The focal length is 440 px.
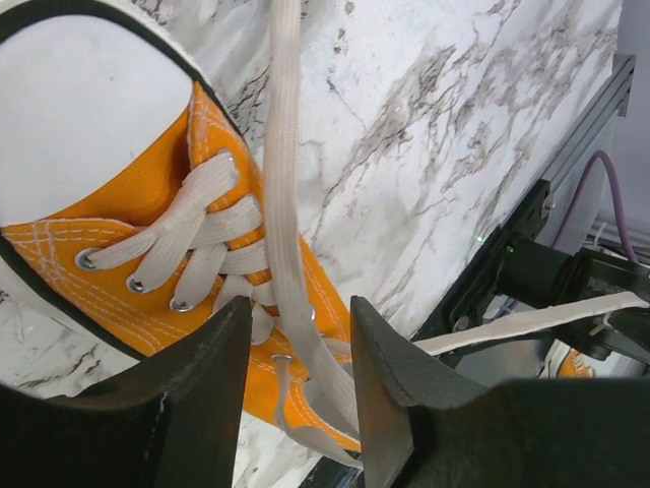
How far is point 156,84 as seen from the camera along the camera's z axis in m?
0.12

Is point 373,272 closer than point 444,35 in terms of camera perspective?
No

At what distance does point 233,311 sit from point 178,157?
4.7cm

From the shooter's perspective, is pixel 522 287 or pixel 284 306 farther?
pixel 522 287

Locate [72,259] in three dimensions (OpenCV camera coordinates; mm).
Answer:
(-70, 4, 120)

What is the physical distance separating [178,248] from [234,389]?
0.152 feet

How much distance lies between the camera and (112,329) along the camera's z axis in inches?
5.58

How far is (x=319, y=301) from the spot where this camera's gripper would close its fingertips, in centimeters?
2.4

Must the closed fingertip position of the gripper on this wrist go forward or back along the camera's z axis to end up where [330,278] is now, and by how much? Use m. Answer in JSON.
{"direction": "forward", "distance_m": 0.125}

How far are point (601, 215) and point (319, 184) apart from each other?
0.66 m

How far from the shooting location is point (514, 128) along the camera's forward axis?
0.38 m

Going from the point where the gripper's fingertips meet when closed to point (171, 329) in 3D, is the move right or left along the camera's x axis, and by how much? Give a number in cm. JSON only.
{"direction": "left", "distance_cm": 4.5}

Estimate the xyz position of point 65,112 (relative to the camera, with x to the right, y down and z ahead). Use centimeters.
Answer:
(-6.0, -3.0, 10.1)

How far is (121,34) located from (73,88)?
1.8cm

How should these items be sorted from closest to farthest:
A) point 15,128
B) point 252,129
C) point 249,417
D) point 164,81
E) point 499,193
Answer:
1. point 15,128
2. point 164,81
3. point 252,129
4. point 249,417
5. point 499,193

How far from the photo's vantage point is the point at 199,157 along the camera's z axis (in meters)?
0.13

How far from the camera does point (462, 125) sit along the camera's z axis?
320mm

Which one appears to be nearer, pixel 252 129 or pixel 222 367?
pixel 222 367

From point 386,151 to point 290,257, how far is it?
0.458 ft

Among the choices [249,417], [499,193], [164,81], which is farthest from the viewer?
[499,193]

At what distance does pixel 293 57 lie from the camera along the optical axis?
0.18 meters

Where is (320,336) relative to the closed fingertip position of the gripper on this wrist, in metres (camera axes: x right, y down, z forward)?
(0.007, 0.015, 0.019)

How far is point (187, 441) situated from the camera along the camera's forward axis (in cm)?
7.1

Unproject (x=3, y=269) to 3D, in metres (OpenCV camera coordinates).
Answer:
(-0.088, 0.007, 0.118)

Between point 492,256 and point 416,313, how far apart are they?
0.12 metres

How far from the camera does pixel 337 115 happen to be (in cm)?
22.7

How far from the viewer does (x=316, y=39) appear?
200mm
